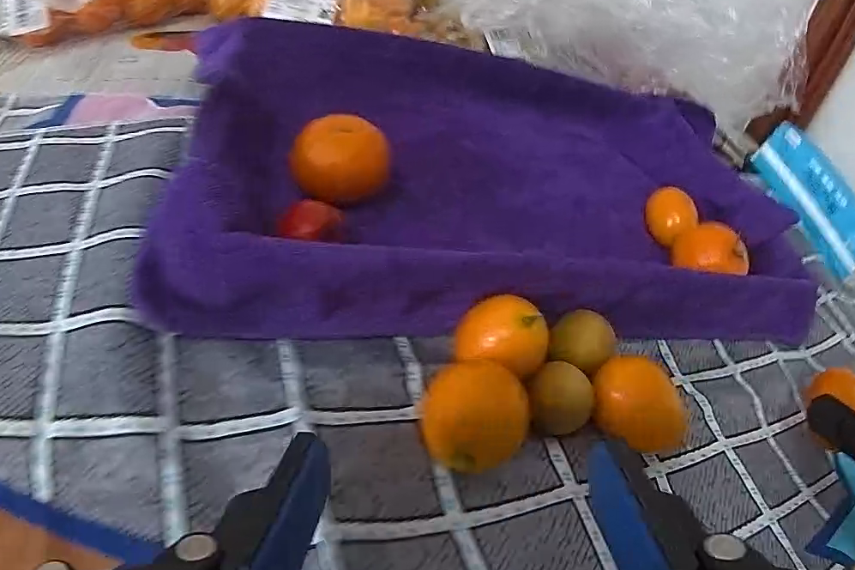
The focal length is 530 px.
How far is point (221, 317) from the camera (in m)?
0.16
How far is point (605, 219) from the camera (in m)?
0.28
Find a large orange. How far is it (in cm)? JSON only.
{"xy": [341, 155], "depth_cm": 20.1}
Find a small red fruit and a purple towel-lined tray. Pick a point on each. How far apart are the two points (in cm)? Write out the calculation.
Small red fruit: at (308, 218), depth ≈ 18.0 cm
Purple towel-lined tray: at (522, 171), depth ≈ 29.2 cm
Difference across the image ≈ 10.1 cm
Depth difference = 29.2 - 18.0 = 11.2 cm
Straight-line distance = sqrt(difference across the image^2 + depth difference^2) = sqrt(10.1^2 + 11.2^2) = 15.1 cm
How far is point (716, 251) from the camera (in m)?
0.24
